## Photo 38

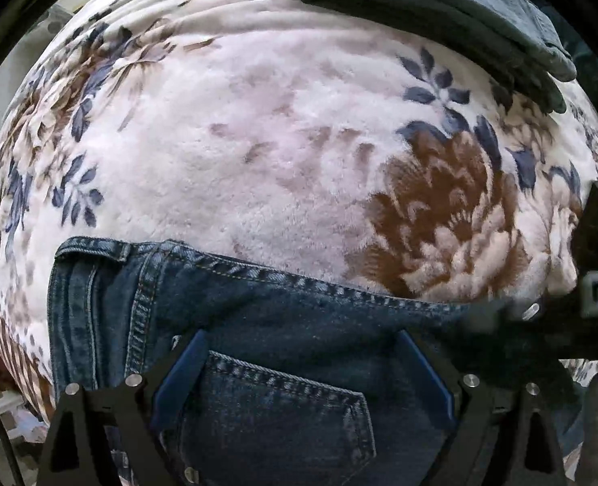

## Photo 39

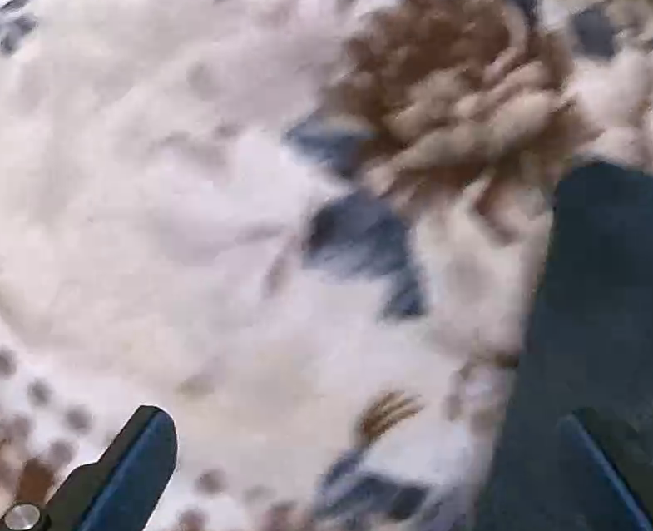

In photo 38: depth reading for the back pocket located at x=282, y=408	11 cm.
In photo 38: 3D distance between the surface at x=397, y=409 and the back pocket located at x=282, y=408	7 cm.
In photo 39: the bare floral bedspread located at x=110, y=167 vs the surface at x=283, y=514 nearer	The surface at x=283, y=514.
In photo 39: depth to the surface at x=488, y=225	22 cm.
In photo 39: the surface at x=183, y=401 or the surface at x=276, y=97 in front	The surface at x=183, y=401.
